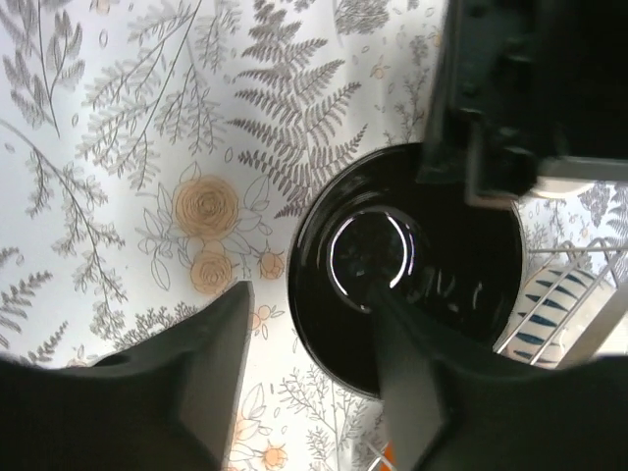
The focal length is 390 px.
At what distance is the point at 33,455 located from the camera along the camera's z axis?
0.127 feet

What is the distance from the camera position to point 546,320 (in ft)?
0.992

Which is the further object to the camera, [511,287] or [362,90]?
[362,90]

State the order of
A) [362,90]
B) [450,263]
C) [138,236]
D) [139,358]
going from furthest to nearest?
1. [362,90]
2. [138,236]
3. [450,263]
4. [139,358]

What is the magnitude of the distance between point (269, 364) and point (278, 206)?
0.109 meters

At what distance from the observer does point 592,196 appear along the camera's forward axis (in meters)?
0.404

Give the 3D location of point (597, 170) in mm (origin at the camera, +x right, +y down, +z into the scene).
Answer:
(57, -14, 77)

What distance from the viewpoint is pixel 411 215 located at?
0.209 m

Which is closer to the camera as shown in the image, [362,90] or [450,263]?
[450,263]

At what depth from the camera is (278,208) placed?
0.258m

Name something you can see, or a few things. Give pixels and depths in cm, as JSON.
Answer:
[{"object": "black bowl", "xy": [432, 285], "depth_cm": 20.6}]

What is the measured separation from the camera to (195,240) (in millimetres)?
238

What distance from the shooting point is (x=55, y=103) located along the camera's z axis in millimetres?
201

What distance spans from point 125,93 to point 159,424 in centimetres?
20.6

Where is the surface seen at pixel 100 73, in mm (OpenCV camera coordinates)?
(-117, -91, 208)

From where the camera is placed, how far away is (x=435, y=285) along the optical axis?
0.206 meters

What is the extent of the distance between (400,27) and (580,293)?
0.814ft

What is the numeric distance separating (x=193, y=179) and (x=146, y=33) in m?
0.085
